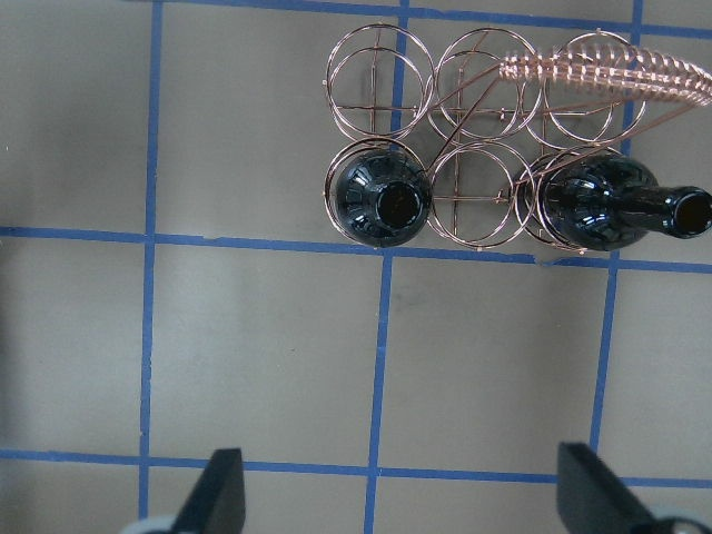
<question>What's the approach-axis offset to the bottle near (384, 197) from the fingertips (centimetres)? Number only.</question>
<answer>12.0</answer>
